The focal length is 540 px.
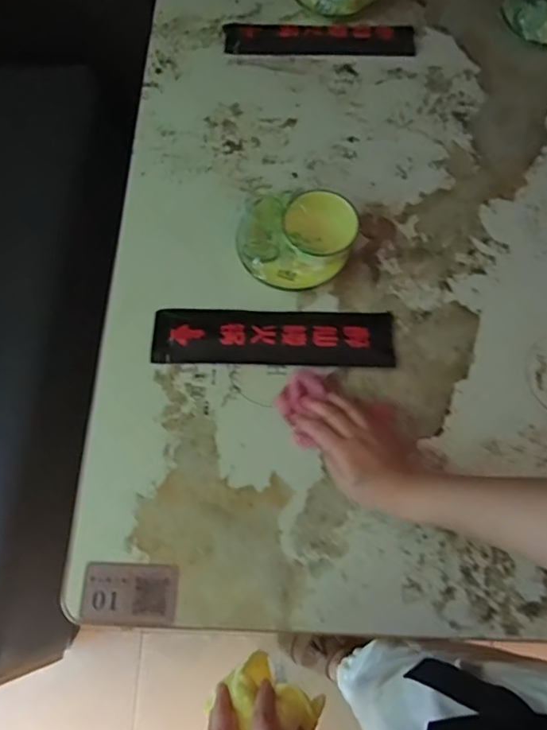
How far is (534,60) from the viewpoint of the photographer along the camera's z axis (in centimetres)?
87.2

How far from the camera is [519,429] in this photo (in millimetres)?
647

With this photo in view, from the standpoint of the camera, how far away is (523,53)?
87.0cm

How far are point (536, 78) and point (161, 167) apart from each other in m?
0.622

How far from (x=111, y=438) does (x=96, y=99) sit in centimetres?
111.6

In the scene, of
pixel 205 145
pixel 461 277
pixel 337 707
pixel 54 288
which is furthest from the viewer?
pixel 54 288

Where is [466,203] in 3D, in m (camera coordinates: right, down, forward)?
(0.270, -0.225, 0.763)

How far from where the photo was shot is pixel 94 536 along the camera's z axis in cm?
59.0

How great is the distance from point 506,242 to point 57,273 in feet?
3.913

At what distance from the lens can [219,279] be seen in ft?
2.306

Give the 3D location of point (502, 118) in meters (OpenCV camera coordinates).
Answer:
(0.346, -0.372, 0.828)

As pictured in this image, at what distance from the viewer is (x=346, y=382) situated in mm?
659

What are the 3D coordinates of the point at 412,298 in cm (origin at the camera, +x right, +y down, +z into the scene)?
(17.9, -8.6, 70.3)

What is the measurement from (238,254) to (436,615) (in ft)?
1.566

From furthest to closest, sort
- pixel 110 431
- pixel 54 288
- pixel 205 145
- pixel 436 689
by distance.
pixel 54 288
pixel 205 145
pixel 110 431
pixel 436 689

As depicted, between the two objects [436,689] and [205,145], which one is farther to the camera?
[205,145]

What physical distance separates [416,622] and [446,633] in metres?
0.033

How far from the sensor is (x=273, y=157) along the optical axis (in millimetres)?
779

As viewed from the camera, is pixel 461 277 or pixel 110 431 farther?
pixel 461 277

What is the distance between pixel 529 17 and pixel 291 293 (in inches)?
23.73

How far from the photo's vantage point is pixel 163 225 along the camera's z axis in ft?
2.421

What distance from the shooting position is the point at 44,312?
4.872 feet

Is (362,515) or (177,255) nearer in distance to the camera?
(362,515)
